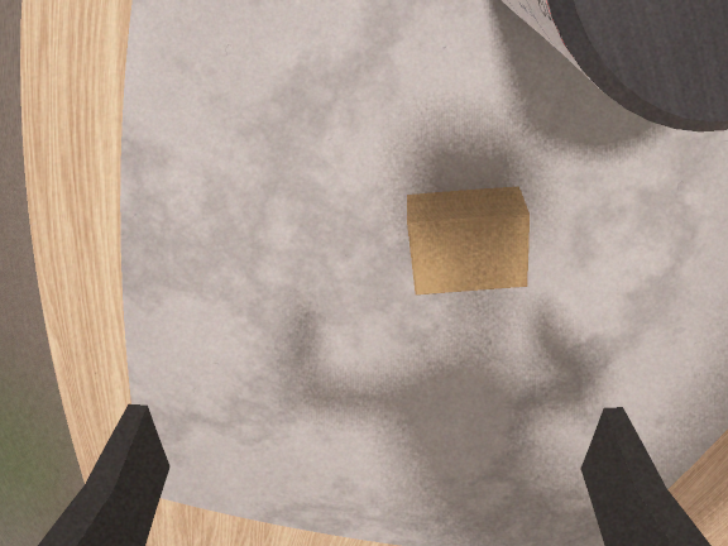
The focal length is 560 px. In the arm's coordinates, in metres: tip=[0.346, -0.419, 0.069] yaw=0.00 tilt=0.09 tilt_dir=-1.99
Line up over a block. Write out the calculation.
Block: pixel (468, 240)
Spot straight below the gripper: (389, 175)
Offset right in the image ≈ 0.032 m
Offset up in the image ≈ -0.015 m
Image right, in the arm's axes = (cos(yaw), sin(yaw)) = (cos(0.00), sin(0.00)) = (1.000, 0.000)
Image up, in the arm's axes = (-sin(yaw), cos(yaw)) = (0.000, 1.000)
Move = offset right × image right + offset up × image up = 0.032 × (1.000, 0.000) + (-0.015) × (0.000, 1.000) = (0.032, -0.015) m
New position = tip + move = (0.346, -0.419) + (0.032, -0.015) = (0.378, -0.434) m
Length of the move = √(0.032² + (-0.015)²) = 0.035 m
Lined up to begin with (within 0.02 m)? 0.035 ≥ 0.02, so no
